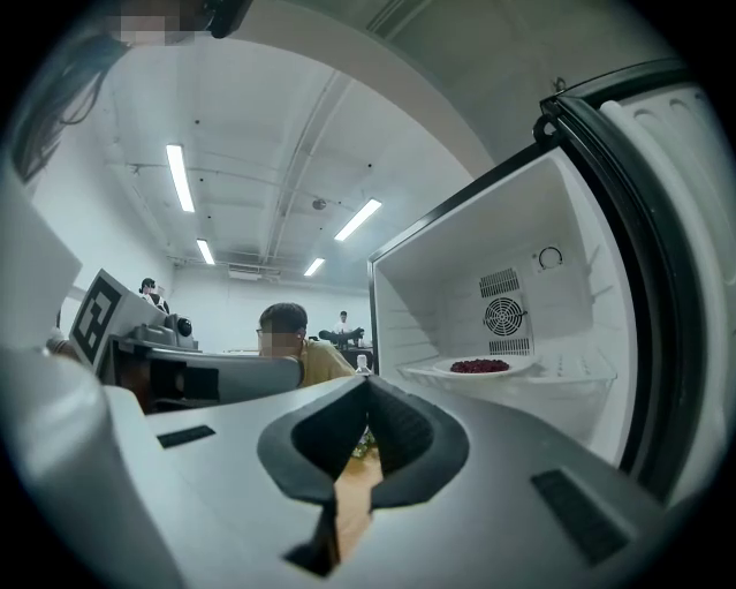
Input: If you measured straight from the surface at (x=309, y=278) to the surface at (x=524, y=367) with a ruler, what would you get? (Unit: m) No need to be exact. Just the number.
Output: 5.8
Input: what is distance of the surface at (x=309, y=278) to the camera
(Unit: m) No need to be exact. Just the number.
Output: 5.5
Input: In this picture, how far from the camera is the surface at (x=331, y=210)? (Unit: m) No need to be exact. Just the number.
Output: 3.3
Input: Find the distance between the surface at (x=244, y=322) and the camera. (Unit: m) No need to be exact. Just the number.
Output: 4.4
